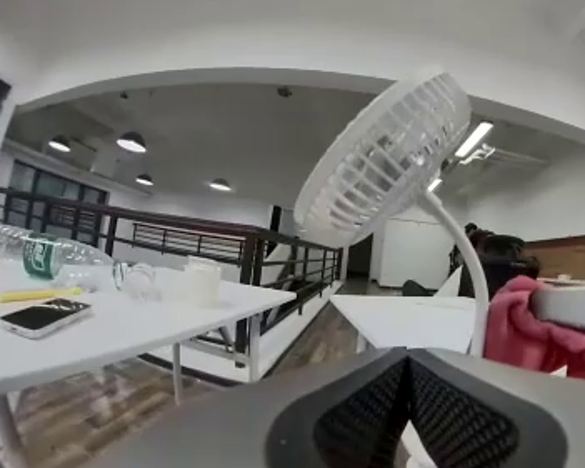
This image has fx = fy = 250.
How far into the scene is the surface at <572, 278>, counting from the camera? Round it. Maybe 76 in.
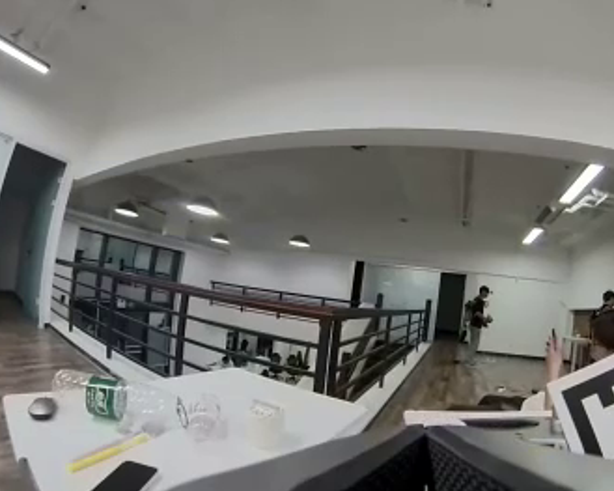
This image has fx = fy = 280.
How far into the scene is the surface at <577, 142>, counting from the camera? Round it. Maybe 40 in.
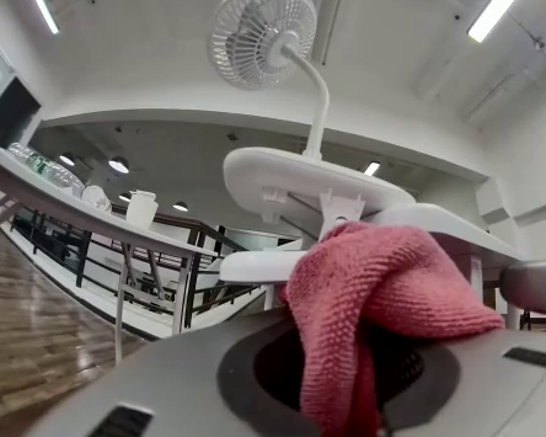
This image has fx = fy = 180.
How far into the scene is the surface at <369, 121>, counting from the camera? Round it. Maybe 65 in.
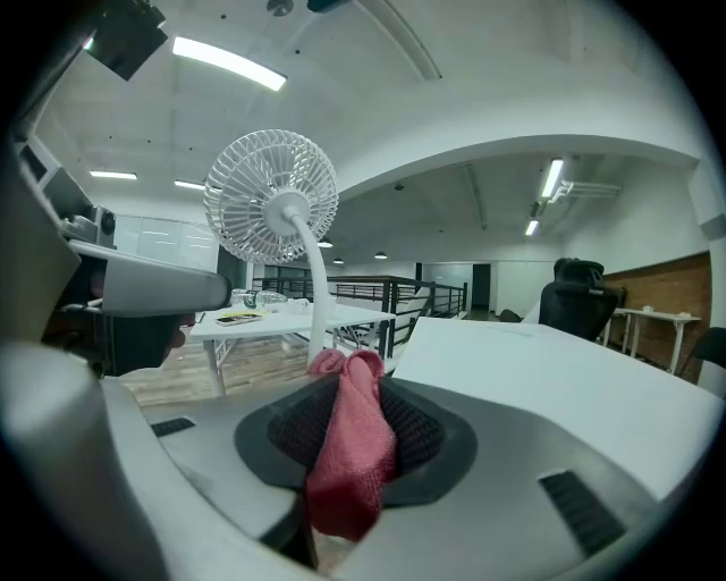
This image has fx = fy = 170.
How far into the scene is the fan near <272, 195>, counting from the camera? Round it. Maybe 5 in.
